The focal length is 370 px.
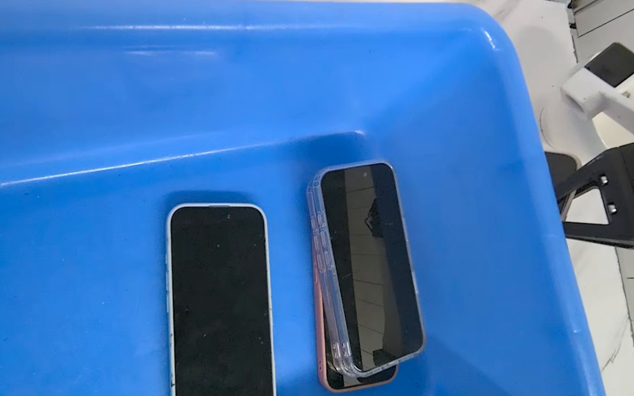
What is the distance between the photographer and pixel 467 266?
304 millimetres

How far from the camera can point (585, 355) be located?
26.3 cm

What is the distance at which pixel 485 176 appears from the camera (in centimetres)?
28.7

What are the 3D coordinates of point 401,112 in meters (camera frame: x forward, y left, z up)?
(0.330, -0.067, 0.065)

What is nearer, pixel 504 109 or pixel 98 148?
pixel 98 148

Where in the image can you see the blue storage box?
(116, 77)

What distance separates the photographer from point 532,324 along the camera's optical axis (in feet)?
0.91

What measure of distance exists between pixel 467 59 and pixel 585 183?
110 millimetres

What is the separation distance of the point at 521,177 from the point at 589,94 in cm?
9.0

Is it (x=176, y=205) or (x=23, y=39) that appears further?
(x=176, y=205)

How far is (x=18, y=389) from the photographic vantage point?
0.620ft

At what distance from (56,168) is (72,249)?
4.9 centimetres

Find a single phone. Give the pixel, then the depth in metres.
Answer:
[222,321], 0.256 metres

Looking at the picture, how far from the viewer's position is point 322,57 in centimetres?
22.0

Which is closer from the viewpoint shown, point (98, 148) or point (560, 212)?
point (98, 148)

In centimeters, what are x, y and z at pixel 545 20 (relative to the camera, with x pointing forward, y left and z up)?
(57.1, -29.9, 22.1)

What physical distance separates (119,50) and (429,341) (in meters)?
0.31

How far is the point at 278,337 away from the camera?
0.924 feet

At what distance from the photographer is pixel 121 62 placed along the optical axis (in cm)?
15.8
